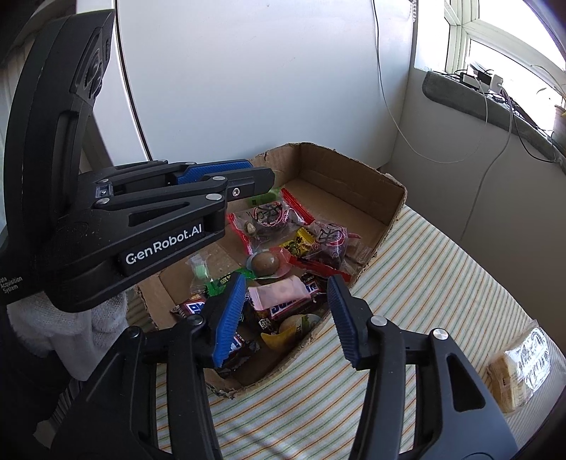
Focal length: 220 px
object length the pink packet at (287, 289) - 1.8 inches
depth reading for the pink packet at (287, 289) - 7.0 inches
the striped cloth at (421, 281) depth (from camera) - 7.9 inches
